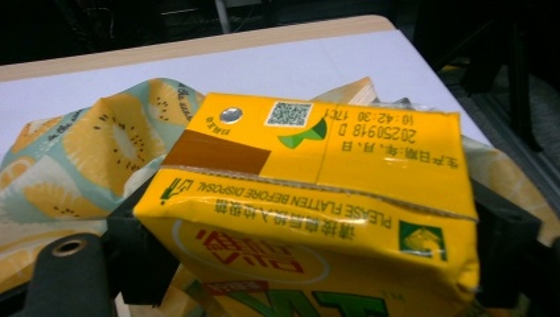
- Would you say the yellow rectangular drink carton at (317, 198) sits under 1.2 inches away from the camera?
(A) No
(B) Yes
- (A)
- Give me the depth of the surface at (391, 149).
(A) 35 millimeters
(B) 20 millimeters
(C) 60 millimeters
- (C)
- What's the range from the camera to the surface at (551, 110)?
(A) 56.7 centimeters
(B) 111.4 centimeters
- (B)
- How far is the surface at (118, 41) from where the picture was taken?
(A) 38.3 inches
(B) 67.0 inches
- (B)
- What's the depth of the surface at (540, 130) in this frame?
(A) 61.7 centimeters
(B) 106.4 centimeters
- (B)
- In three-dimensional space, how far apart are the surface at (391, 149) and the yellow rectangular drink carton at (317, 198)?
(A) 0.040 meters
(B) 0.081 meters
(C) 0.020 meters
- (C)
